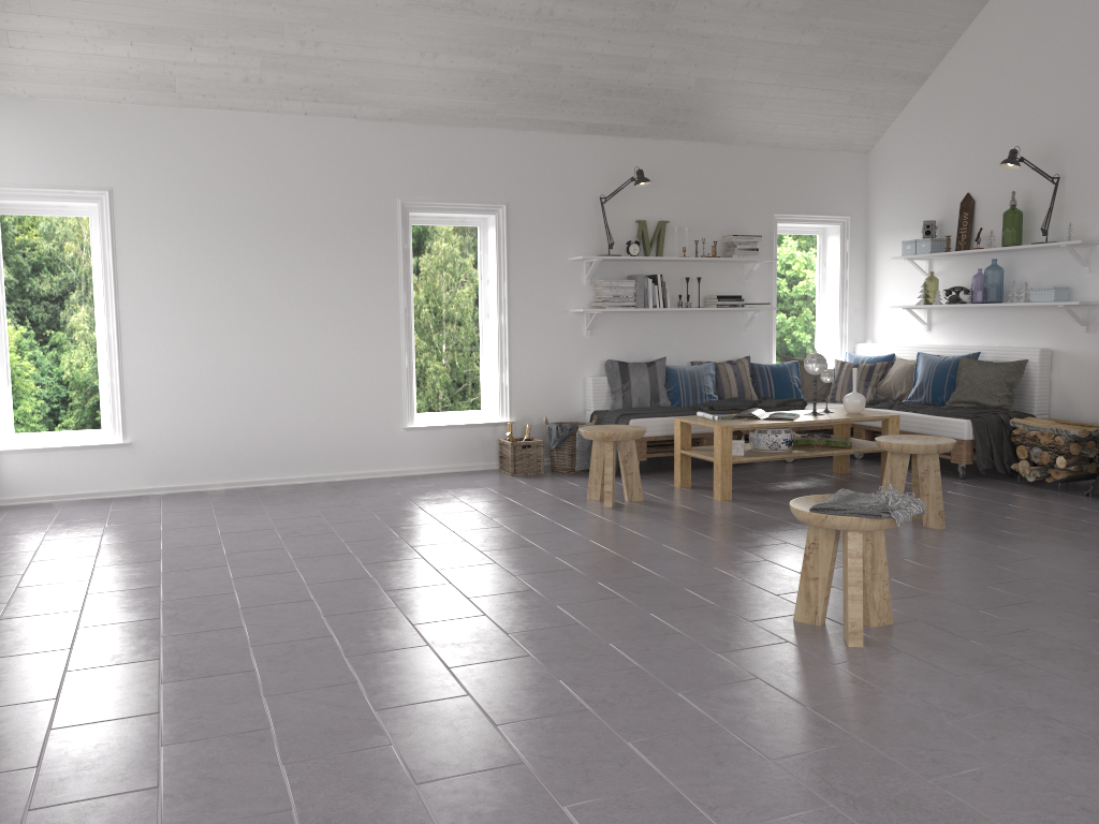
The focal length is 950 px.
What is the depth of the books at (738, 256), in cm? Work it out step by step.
Endpoints: (722, 255), (758, 255)
True size ≈ 30.5 cm
Apparent size = 758 − 722 = 36 px
Depth = focal length × true size ÷ apparent size = 950 × 30.5 ÷ 36 = 804.9 cm
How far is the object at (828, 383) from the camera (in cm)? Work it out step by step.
Endpoints: (833, 368), (826, 412)
True size ≈ 32.4 cm
Apparent size = √((833 − 826)² + (412 − 368)²) = 45 px
Depth = focal length × true size ÷ apparent size = 950 × 32.4 ÷ 45 = 684.0 cm
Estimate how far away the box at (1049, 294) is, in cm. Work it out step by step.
Endpoints: (1029, 294), (1069, 293)
True size ≈ 28.7 cm
Apparent size = √((1069 − 1029)² + (294 − 293)²) = 40 px
Depth = focal length × true size ÷ apparent size = 950 × 28.7 ÷ 40 = 681.6 cm
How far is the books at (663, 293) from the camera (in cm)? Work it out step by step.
Endpoints: (662, 274), (665, 307)
True size ≈ 27.3 cm
Apparent size = √((665 − 662)² + (307 − 274)²) = 33 px
Depth = focal length × true size ÷ apparent size = 950 × 27.3 ÷ 33 = 785.9 cm
